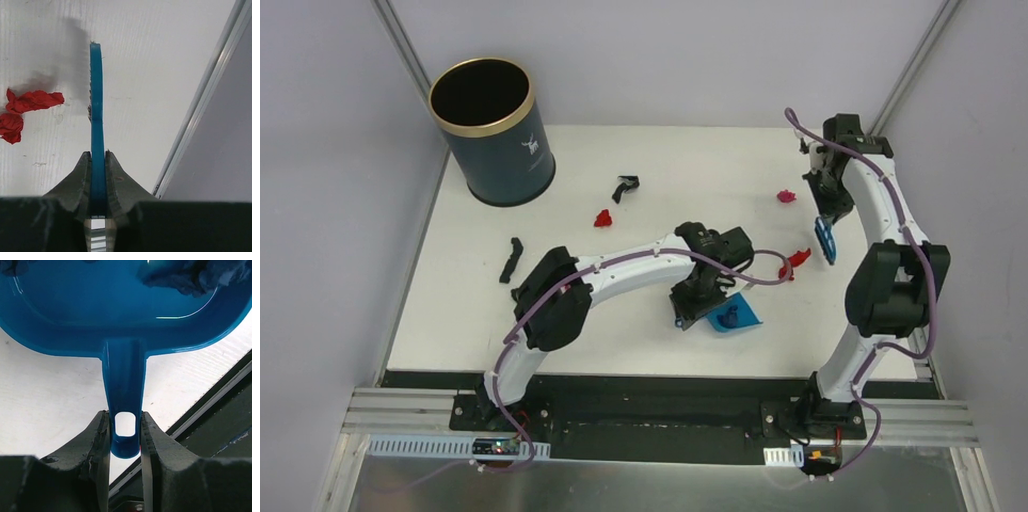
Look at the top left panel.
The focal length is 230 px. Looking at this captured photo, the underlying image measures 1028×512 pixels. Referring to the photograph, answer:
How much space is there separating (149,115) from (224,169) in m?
0.146

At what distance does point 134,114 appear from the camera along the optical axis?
309 millimetres

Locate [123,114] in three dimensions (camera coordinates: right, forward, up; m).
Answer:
(-0.005, 0.303, 0.016)

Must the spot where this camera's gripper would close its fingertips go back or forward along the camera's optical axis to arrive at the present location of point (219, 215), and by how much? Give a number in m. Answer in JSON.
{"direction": "back", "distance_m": 0.114}

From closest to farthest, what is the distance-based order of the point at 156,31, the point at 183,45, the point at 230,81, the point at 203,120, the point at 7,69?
the point at 7,69 < the point at 156,31 < the point at 183,45 < the point at 230,81 < the point at 203,120

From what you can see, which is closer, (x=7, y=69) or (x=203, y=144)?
(x=7, y=69)

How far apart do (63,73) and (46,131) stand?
0.259 ft

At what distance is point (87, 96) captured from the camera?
0.886ft

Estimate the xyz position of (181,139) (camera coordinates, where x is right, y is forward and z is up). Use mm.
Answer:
(87, 377, -21)

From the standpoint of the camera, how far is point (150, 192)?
0.420 m

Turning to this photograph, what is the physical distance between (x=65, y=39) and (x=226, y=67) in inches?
8.91

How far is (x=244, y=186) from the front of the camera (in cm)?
33.9

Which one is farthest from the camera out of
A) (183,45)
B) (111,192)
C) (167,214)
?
(183,45)

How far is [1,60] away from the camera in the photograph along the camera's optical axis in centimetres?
21.4

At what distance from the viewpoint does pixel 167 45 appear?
10.66 inches

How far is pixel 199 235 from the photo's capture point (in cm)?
3.2

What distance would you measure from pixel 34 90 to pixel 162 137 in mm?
201

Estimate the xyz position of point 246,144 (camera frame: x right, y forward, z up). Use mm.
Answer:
(162, 329, -25)

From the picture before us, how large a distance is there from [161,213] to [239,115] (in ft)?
1.096

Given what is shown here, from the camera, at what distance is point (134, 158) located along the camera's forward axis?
0.357 m

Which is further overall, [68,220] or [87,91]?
[87,91]

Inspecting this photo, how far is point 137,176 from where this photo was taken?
1.249 feet

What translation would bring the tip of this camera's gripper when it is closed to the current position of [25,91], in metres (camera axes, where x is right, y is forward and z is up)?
(-0.091, 0.091, 0.055)

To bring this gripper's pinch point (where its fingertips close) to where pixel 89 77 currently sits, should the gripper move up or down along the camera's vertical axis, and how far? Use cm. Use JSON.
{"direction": "up", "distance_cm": 7.3}

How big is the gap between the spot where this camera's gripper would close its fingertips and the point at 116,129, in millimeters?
164

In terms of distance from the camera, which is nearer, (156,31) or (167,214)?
(167,214)

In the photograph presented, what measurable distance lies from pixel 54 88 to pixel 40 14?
0.249 feet
